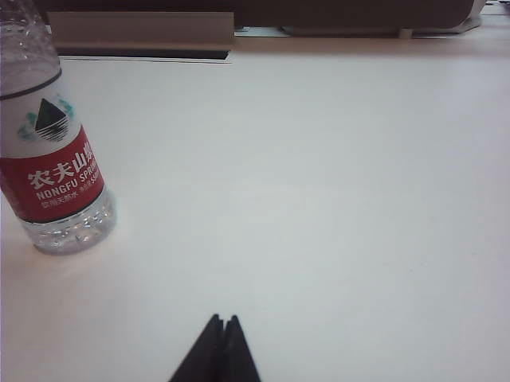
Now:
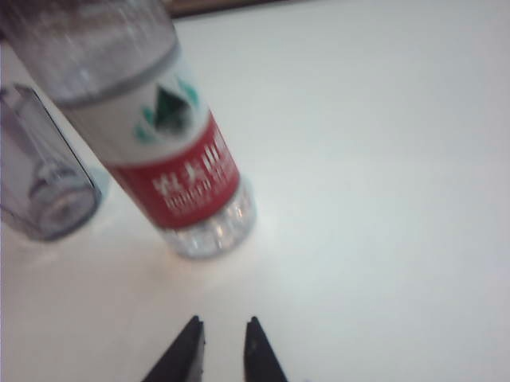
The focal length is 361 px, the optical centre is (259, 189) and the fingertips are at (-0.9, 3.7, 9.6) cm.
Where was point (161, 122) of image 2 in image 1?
[41, 127]
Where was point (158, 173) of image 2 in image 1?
[34, 168]
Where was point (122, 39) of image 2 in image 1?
[19, 62]
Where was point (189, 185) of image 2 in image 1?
[58, 180]
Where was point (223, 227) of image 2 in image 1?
[85, 224]
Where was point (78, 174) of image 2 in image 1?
out of view
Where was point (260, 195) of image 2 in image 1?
[122, 205]
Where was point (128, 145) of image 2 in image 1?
[12, 142]
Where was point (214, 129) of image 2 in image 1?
[84, 140]
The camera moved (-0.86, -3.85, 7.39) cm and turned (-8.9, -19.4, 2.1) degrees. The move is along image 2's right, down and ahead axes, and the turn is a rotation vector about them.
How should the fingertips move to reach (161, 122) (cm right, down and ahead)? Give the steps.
Same point in image 1: (41, 127)
Lens distortion: small
Without the rotation = (41, 127) rotated by (8.9, 19.4, -2.1) degrees = (177, 84)
Parallax in y = 84 - 122 = -38 px
Pixels from centre = 84 - 189 = -105 px
Depth = (focal length * move down - pixels from centre * move ahead) / parallax = (361 * (-3.85) - (-105) * 7.39) / (-38) = (-1389.85 - (-775.95)) / (-38) = -613.9 / (-38) = 16.2 cm
Right of the camera = (x - centre x) * depth / focal length = (161 - 259) * 16.2 / 361 = -4.4 cm
Down from the camera = (y - centre y) * depth / focal length = (122 - 189) * 16.2 / 361 = -3.0 cm
From the fingertips = (right, down, depth) - fingertips = (-4.4, -3.0, 16.2) - (-0.9, 3.7, 9.6) = (-3.5, -6.7, 6.6) cm
Between the fingers? no
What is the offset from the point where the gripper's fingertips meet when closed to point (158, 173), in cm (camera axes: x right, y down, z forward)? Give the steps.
Same point in image 1: (34, 168)
Lens distortion: small
Without the rotation = (34, 168) rotated by (8.9, 19.4, -2.1) degrees = (175, 122)
Parallax in y = 122 - 173 = -51 px
Pixels from centre = 122 - 189 = -67 px
Depth = (focal length * move down - pixels from centre * move ahead) / parallax = (361 * (-3.85) - (-67) * 7.39) / (-51) = (-1389.85 - (-495.13)) / (-51) = -894.72 / (-51) = 17.5 cm
Right of the camera = (x - centre x) * depth / focal length = (158 - 259) * 17.5 / 361 = -4.9 cm
Down from the camera = (y - centre y) * depth / focal length = (173 - 189) * 17.5 / 361 = -0.8 cm
From the fingertips = (right, down, depth) - fingertips = (-4.9, -0.8, 17.5) - (-0.9, 3.7, 9.6) = (-4.0, -4.5, 7.9) cm
Between the fingers? no
